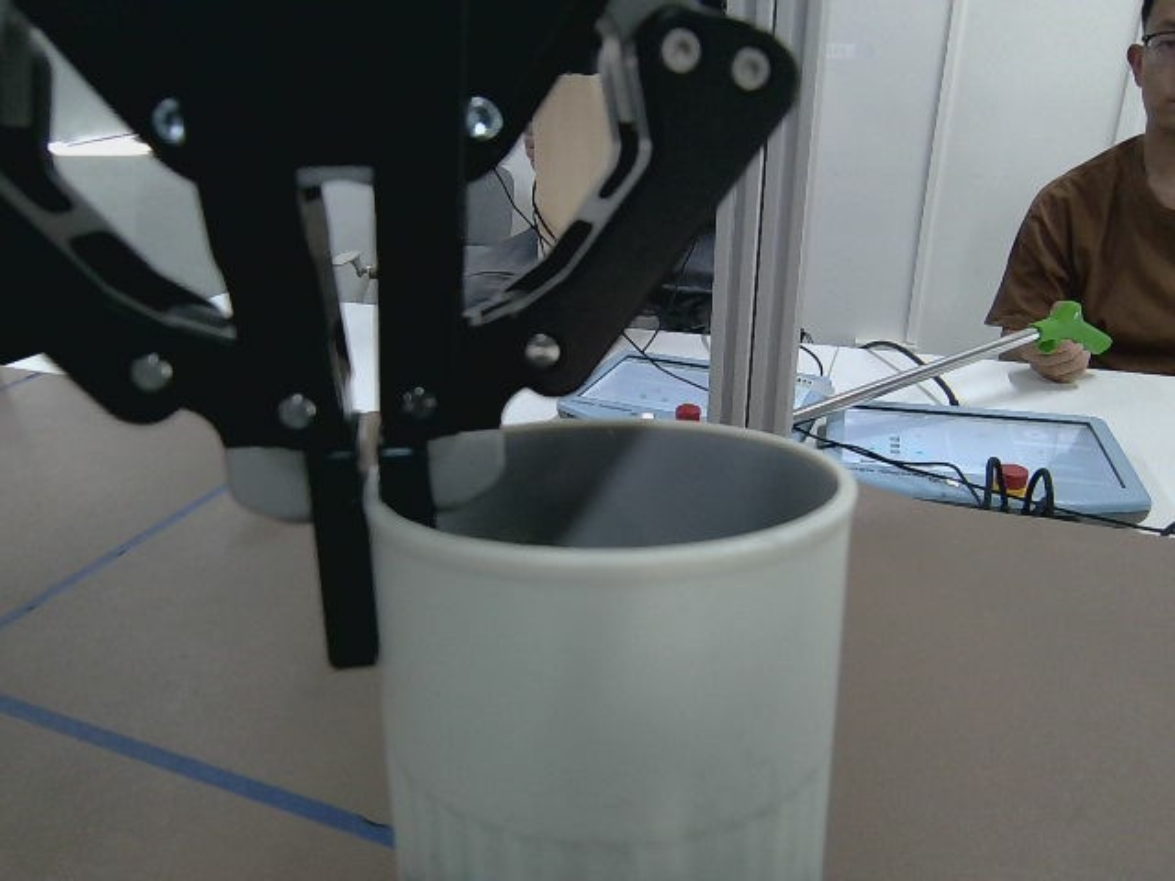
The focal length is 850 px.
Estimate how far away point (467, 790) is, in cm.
13.8
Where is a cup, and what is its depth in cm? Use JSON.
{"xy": [610, 634], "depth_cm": 12.3}
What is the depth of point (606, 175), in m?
0.140
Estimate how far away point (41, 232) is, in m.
0.119
